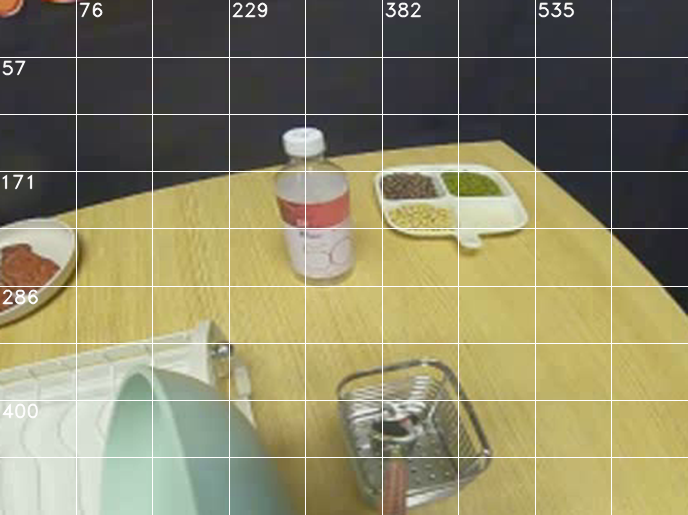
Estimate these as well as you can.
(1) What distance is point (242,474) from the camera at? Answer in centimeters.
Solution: 10.5 centimeters.
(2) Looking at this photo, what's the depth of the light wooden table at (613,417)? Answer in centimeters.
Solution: 40.0 centimeters.
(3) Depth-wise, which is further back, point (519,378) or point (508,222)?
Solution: Point (508,222).
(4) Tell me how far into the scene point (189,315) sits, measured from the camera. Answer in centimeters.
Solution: 48.7 centimeters.
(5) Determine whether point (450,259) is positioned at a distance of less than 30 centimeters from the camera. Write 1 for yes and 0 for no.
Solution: 0
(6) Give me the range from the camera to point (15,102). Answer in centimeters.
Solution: 58.9 centimeters.
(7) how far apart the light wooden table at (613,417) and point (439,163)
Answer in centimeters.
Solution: 37.8 centimeters.
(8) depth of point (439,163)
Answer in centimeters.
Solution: 63.3 centimeters.
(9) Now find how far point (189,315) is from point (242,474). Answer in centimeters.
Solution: 40.1 centimeters.
